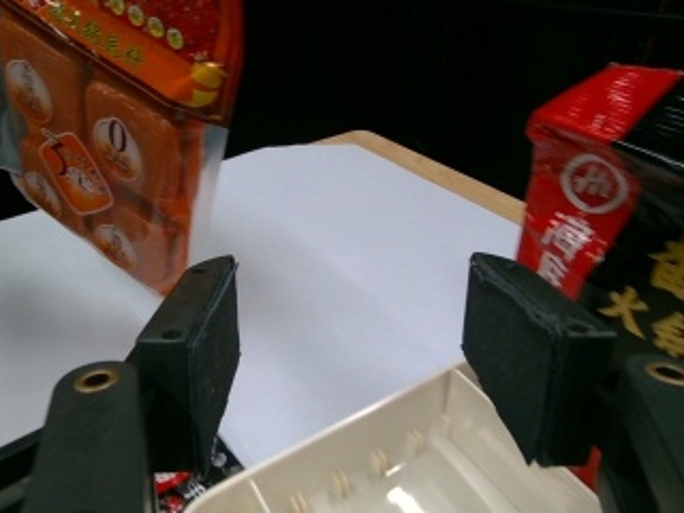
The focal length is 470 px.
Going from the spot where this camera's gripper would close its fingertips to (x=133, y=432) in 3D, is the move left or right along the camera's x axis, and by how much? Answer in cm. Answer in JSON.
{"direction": "left", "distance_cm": 2.6}

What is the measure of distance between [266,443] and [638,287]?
215mm

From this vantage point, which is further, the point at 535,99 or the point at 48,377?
the point at 535,99

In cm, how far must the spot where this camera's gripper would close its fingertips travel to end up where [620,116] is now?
12.7

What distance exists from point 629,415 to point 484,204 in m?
0.510

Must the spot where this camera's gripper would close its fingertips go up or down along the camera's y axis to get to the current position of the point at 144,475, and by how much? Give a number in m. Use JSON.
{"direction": "down", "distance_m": 0.017}

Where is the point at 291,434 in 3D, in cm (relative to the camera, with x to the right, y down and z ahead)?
(-3.2, 11.1, 28.8)

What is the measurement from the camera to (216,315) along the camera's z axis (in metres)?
0.079

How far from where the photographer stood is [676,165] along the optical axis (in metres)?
0.149

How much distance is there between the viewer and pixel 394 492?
255 mm

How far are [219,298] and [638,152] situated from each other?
14.9 cm

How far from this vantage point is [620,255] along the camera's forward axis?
188 mm

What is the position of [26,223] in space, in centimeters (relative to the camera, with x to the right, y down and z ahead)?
(-35.3, -3.7, 49.6)

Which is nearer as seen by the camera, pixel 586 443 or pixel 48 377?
pixel 586 443

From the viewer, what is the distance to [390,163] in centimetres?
61.6

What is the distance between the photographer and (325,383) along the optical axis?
321 millimetres

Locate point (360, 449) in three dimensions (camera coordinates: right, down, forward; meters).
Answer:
(0.009, 0.103, 0.247)

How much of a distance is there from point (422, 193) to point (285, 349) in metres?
0.279

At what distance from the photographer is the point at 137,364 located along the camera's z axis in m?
0.068

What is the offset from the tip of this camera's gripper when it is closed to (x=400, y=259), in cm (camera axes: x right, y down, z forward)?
(5.2, -0.3, 32.6)

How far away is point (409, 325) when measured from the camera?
368 mm

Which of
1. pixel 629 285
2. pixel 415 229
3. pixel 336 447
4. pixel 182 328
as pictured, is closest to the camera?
pixel 182 328

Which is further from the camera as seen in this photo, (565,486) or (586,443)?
(565,486)

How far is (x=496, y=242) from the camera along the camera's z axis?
46.2 centimetres

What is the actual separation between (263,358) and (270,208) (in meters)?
0.223

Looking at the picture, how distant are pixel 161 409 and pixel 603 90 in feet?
0.632

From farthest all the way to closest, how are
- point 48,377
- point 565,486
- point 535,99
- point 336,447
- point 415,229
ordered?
1. point 535,99
2. point 415,229
3. point 48,377
4. point 336,447
5. point 565,486
